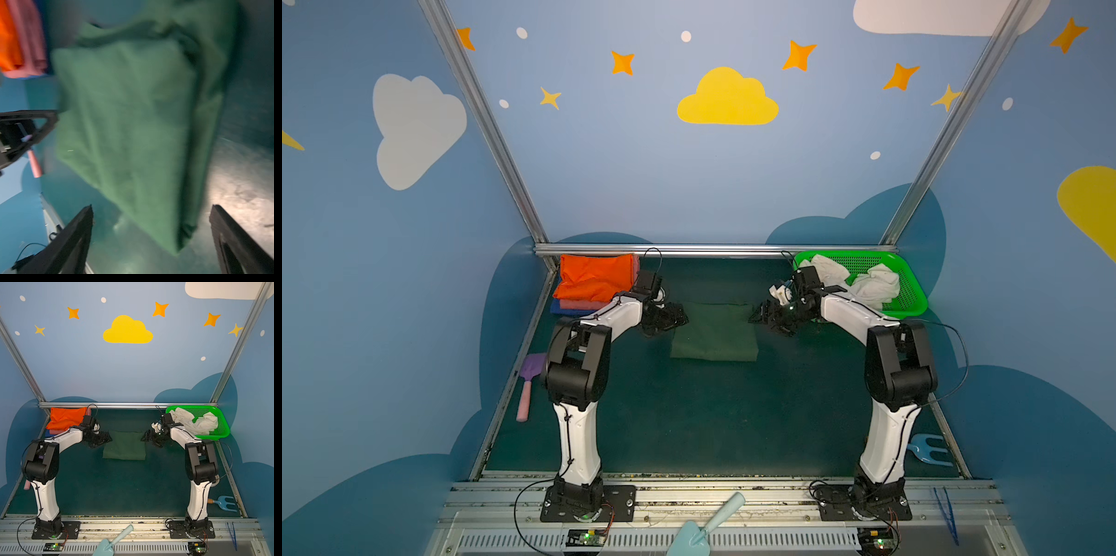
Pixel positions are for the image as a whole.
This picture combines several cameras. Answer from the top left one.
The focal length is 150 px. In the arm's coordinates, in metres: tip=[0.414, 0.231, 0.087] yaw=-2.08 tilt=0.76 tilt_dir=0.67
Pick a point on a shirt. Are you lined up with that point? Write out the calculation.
Shirt: at (130, 119)
Spot straight below the gripper: (194, 174)
Error right in the picture ≈ -0.059 m
Error up in the picture ≈ 0.047 m
Picture right, in the arm's axes = (cos(yaw), sin(yaw)) = (cos(-2.08), sin(-2.08)) = (-0.487, -0.873)
Picture up, in the arm's axes = (-sin(yaw), cos(yaw)) = (0.873, -0.487)
Move = error right · picture right + error up · picture up = -0.059 · (-0.487, -0.873) + 0.047 · (0.873, -0.487) = (0.070, 0.029) m
Target = tip + move = (0.414, 0.231) + (0.070, 0.029) = (0.484, 0.260) m
Length of the move = √(0.070² + 0.029²) = 0.076 m
Lined up (within 0.02 m)? 0.076 ≥ 0.02, so no
